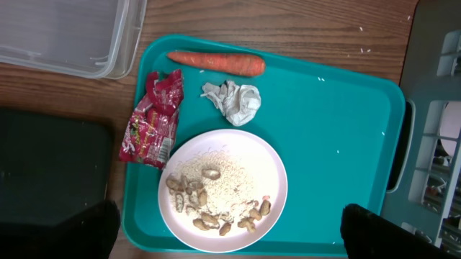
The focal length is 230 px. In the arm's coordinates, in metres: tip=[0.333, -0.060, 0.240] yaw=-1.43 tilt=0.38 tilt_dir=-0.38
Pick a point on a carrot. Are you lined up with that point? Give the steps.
Carrot: at (245, 65)
Going straight down, the gripper lands at: (196, 132)
Offset right in the image ~ 0.063 m
Offset up in the image ~ 0.091 m
Image right, in the arm's axes = (cos(yaw), sin(yaw)) = (cos(-1.43), sin(-1.43)) = (0.140, -0.990)
Image up, in the arm's axes = (-sin(yaw), cos(yaw)) = (0.990, 0.140)
Move = offset right * image right + offset up * image up = 0.063 * (0.140, -0.990) + 0.091 * (0.990, 0.140) = (0.099, -0.050) m
Goal = tip + move = (0.333, -0.060) + (0.099, -0.050) = (0.432, -0.110) m
Distance to move = sqrt(0.099**2 + (-0.050)**2) = 0.111 m
Lined up (within 0.02 m)? 0.111 >= 0.02, so no
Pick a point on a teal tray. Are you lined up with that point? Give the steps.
Teal tray: at (328, 121)
Going straight down, the gripper lands at: (196, 132)
Offset right in the image ~ 0.208 m
Offset up in the image ~ 0.014 m
Image right, in the arm's axes = (cos(yaw), sin(yaw)) = (cos(-1.43), sin(-1.43)) = (0.140, -0.990)
Image up, in the arm's axes = (-sin(yaw), cos(yaw)) = (0.990, 0.140)
Move = offset right * image right + offset up * image up = 0.208 * (0.140, -0.990) + 0.014 * (0.990, 0.140) = (0.043, -0.204) m
Goal = tip + move = (0.333, -0.060) + (0.043, -0.204) = (0.376, -0.264) m
Distance to move = sqrt(0.043**2 + (-0.204)**2) = 0.208 m
Lined up (within 0.02 m)? 0.208 >= 0.02, so no
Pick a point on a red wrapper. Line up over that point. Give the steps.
Red wrapper: at (149, 139)
Going straight down, the gripper lands at: (196, 132)
Offset right in the image ~ -0.061 m
Offset up in the image ~ -0.005 m
Image right, in the arm's axes = (cos(yaw), sin(yaw)) = (cos(-1.43), sin(-1.43)) = (0.140, -0.990)
Image up, in the arm's axes = (-sin(yaw), cos(yaw)) = (0.990, 0.140)
Move = offset right * image right + offset up * image up = -0.061 * (0.140, -0.990) + (-0.005) * (0.990, 0.140) = (-0.013, 0.060) m
Goal = tip + move = (0.333, -0.060) + (-0.013, 0.060) = (0.320, 0.000) m
Distance to move = sqrt((-0.013)**2 + 0.060**2) = 0.061 m
Already lined up (within 0.02 m)? 0.061 >= 0.02, so no
